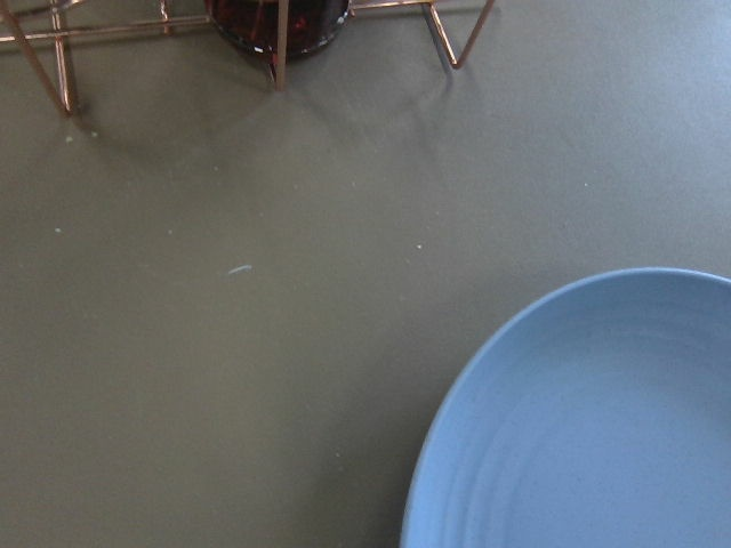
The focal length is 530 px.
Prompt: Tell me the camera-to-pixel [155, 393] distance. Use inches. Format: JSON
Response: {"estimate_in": 7.7}

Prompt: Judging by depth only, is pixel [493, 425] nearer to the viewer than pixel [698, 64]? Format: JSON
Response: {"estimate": true}

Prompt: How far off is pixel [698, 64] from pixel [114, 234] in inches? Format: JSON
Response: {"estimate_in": 12.5}

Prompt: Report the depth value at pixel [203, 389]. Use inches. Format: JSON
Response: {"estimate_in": 7.8}

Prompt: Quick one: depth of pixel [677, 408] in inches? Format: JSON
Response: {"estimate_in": 8.9}

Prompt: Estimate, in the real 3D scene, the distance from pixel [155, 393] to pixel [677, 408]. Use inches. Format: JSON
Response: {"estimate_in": 8.4}

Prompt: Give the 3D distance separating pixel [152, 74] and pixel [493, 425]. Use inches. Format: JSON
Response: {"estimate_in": 8.2}

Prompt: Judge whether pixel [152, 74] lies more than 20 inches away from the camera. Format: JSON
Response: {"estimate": false}

